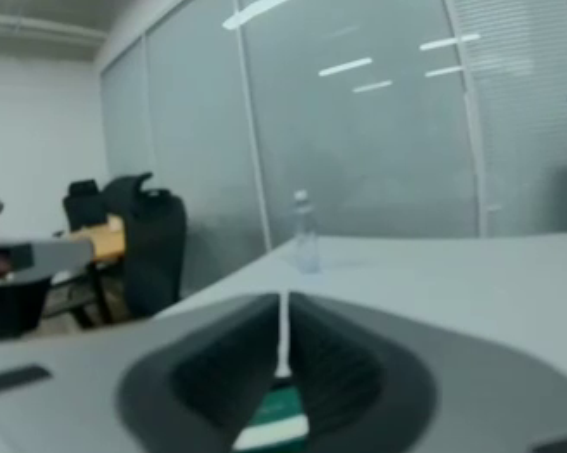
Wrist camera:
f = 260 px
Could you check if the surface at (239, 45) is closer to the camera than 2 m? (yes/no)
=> yes
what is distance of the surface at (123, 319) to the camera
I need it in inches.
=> Close to 77.3 in.
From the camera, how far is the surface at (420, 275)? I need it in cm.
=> Roughly 61.0 cm from the viewpoint.
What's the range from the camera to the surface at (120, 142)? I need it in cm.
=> Around 230.9 cm.
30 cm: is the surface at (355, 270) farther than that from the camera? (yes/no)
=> yes
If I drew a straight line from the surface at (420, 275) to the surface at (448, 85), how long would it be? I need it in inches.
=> That's roughly 30.0 in.
